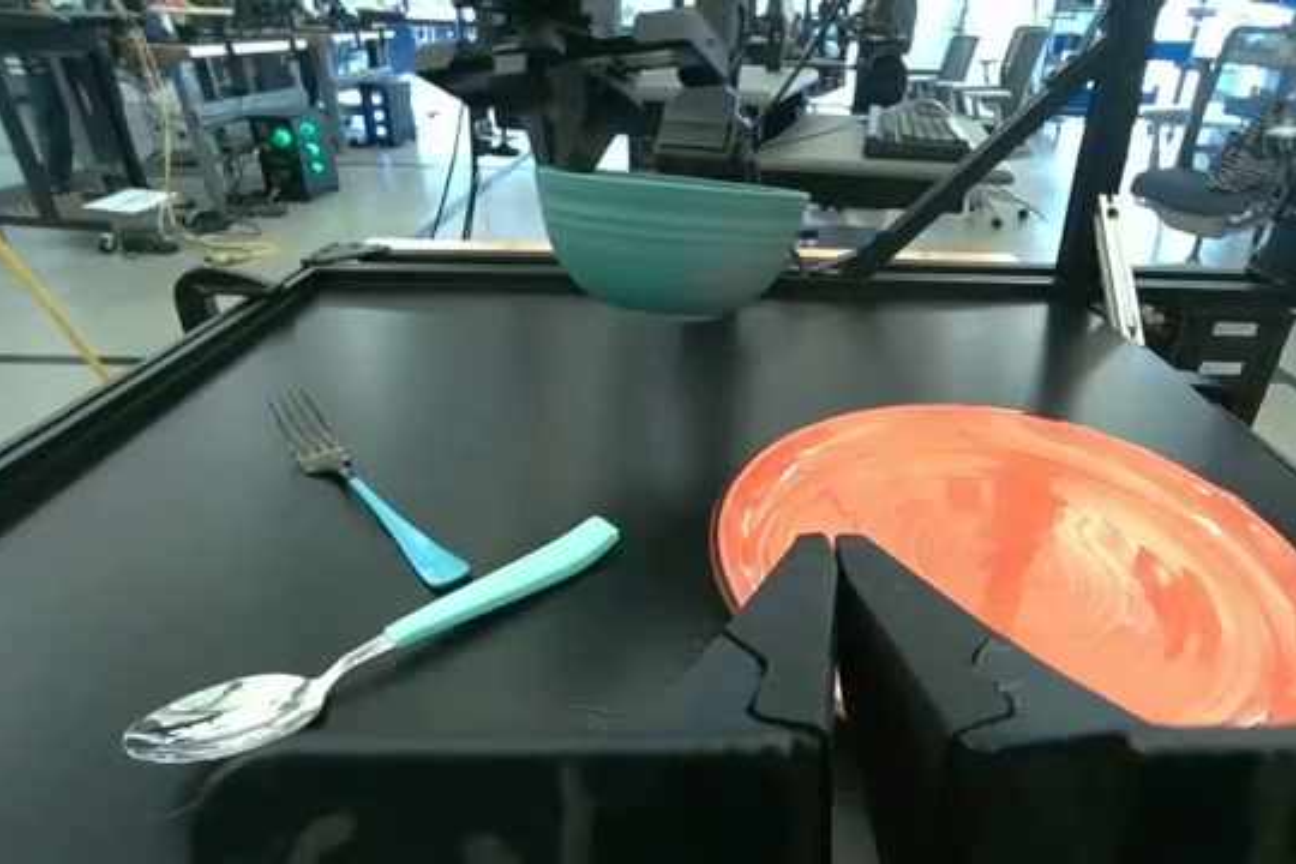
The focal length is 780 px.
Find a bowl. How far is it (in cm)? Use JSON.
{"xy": [673, 243], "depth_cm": 38.9}
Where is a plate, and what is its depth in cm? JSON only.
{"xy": [1093, 550], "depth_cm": 37.7}
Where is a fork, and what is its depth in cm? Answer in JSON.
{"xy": [320, 454], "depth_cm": 44.8}
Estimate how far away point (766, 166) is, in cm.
100.9
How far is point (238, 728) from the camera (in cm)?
26.7
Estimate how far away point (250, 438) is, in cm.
46.6
